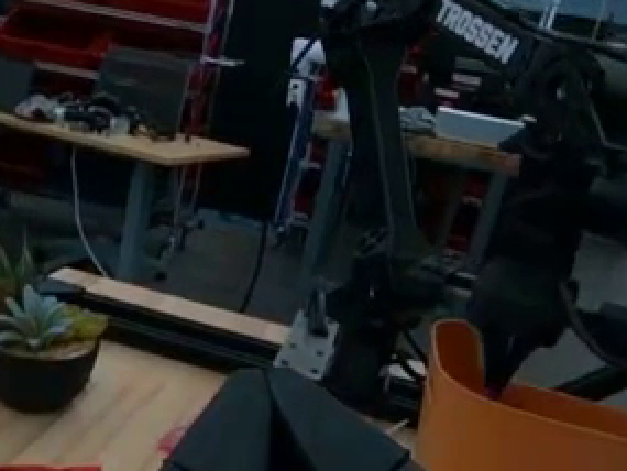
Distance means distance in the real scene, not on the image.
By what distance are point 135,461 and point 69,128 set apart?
2.340m

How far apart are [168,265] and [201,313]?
2.741m

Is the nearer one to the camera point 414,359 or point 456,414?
point 456,414

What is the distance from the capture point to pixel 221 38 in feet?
11.985

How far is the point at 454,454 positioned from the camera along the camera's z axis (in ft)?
1.719

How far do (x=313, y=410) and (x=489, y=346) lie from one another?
1.813ft

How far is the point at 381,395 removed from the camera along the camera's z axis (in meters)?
0.711

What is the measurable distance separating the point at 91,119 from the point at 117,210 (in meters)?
0.634

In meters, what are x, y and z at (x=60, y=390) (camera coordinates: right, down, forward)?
(-0.205, 0.126, 0.548)

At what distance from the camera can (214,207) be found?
3938 mm

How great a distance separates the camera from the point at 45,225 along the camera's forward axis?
3406 mm

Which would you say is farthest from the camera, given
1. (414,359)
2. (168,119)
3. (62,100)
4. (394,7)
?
(168,119)

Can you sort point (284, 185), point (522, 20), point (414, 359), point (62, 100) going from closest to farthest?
point (522, 20)
point (414, 359)
point (62, 100)
point (284, 185)

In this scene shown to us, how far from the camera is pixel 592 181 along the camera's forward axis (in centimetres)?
54.9

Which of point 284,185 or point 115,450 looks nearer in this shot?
point 115,450

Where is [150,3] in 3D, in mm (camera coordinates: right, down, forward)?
(-808, -1144, 3494)

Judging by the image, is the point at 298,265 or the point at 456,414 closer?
the point at 456,414

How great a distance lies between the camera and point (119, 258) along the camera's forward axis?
3.065 metres

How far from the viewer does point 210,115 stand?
3810 mm

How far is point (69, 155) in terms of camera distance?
311.5 centimetres

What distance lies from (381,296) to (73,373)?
11.53 inches

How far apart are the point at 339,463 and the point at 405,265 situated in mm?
601

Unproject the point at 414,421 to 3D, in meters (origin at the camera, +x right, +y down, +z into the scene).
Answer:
(0.095, 0.179, 0.701)
